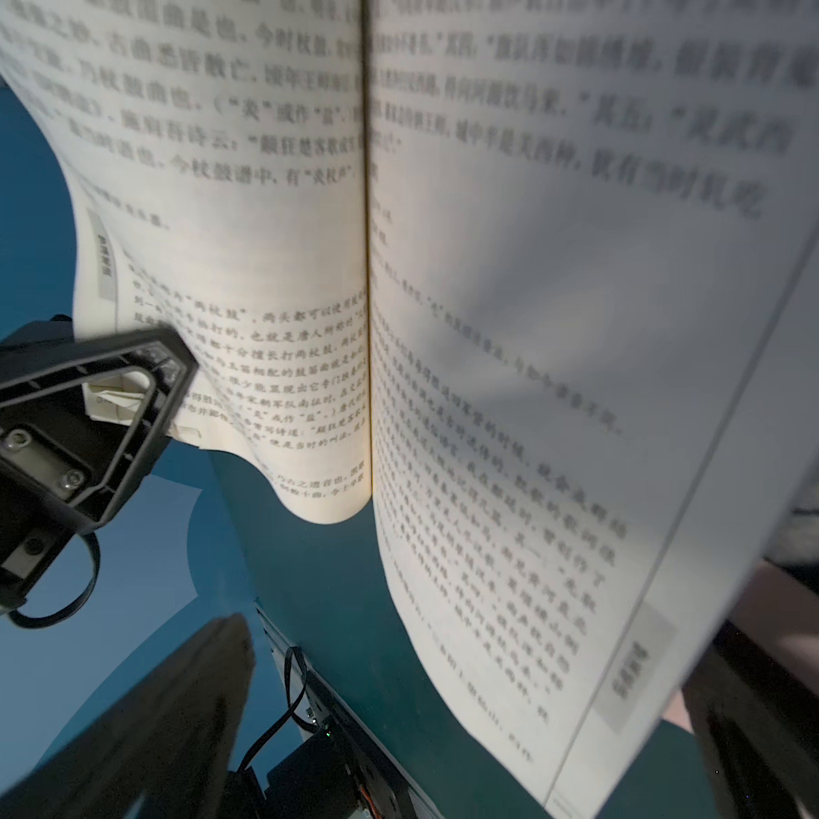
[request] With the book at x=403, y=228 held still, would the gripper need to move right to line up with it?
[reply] no
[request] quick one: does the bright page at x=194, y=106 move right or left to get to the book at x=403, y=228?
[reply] right
